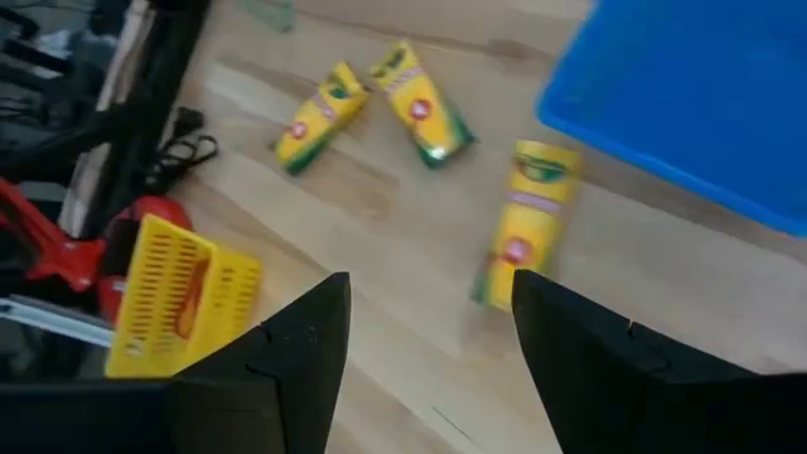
Question: Would you mind estimating how wide the yellow crayon pack near (430,115) is, in inches?
Answer: 1.1

Question: Which lies at a shorter distance from the camera: the blue bin near (676,90) or the yellow crayon pack near (430,115)?
Answer: blue bin

Question: How far from the yellow crayon pack near (430,115) is the blue bin near (676,90), in inches?
Answer: 5.3

